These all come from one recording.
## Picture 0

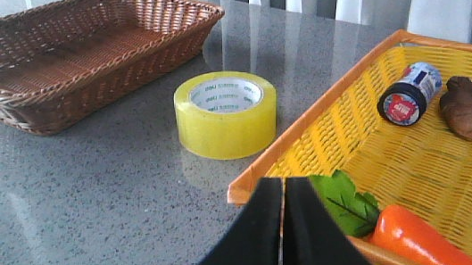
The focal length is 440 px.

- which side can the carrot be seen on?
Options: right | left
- right
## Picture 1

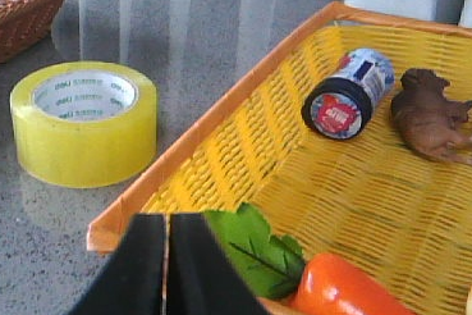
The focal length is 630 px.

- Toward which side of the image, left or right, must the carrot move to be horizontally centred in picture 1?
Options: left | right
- left
